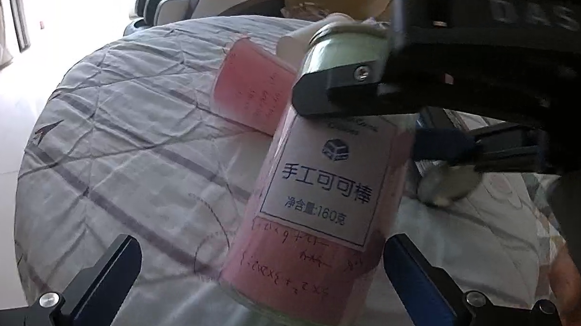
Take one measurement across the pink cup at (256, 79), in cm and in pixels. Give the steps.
Physical size ≈ 5.8 cm
Endpoints: (237, 122), (269, 53)
Size in pixels = √((269 - 237)² + (122 - 53)²) = 76 px
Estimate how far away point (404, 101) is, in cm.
7.4
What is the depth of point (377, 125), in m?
0.104
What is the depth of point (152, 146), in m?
0.211
